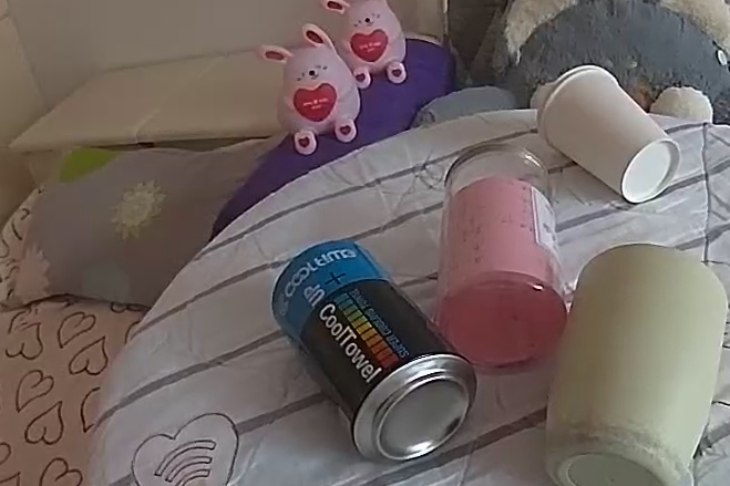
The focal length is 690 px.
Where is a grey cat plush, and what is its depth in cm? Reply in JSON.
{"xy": [625, 32], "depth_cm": 91.7}
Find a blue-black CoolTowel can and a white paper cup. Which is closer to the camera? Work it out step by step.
Blue-black CoolTowel can: pixel (370, 353), depth ≈ 29.6 cm
White paper cup: pixel (608, 132), depth ≈ 44.3 cm
Comparison: 29.6 < 44.3
Closer: blue-black CoolTowel can
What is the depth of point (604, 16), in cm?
92.6
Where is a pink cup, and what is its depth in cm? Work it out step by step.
Position in the image: (497, 259)
Endpoints: (440, 257), (558, 257)
Size in the image = 558 - 440 = 118 px
True size ≈ 6.1 cm
Depth = focal length × true size / size in the image = 690 × 6.1 / 118 = 35.7 cm
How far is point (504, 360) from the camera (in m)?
0.362
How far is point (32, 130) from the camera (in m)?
1.443
